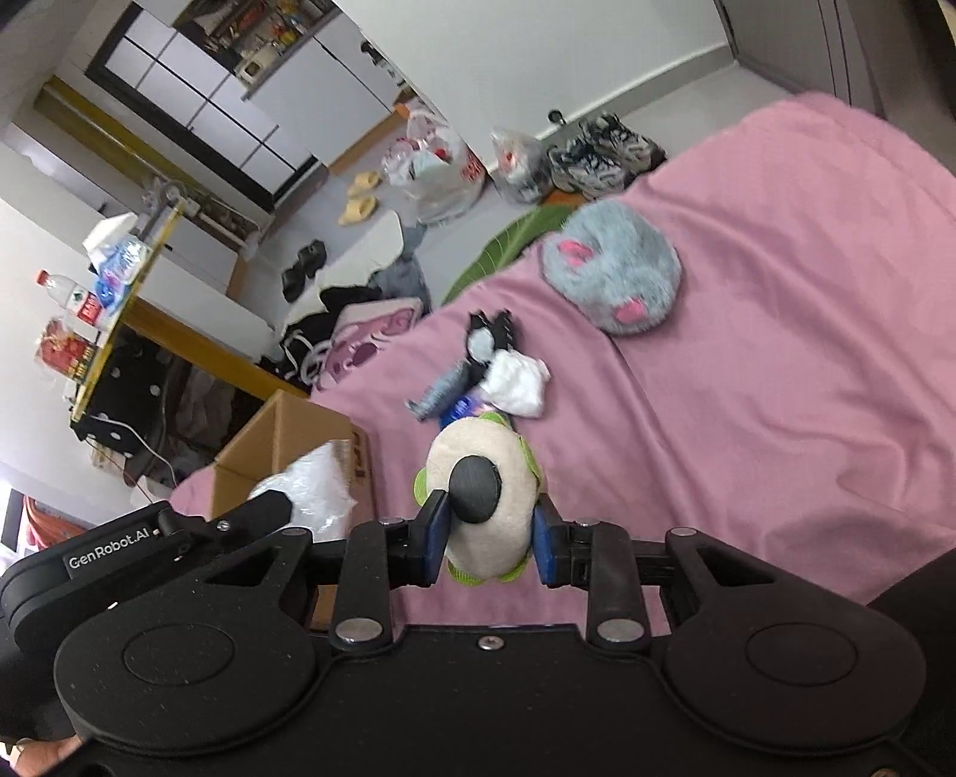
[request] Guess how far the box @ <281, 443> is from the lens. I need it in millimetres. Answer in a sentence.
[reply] The box @ <281, 443> lies at roughly 314 millimetres from the camera.
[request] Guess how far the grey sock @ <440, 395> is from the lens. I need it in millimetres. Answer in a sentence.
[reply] The grey sock @ <440, 395> lies at roughly 337 millimetres from the camera.
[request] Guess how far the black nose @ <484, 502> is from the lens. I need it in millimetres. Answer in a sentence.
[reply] The black nose @ <484, 502> lies at roughly 127 millimetres from the camera.
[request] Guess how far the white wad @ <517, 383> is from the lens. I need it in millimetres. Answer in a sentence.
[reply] The white wad @ <517, 383> lies at roughly 300 millimetres from the camera.
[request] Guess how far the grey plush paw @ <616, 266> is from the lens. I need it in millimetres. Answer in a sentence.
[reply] The grey plush paw @ <616, 266> lies at roughly 252 millimetres from the camera.
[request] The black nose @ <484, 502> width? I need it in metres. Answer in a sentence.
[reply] A gripper closing on the black nose @ <484, 502> needs an opening of about 0.016 metres.
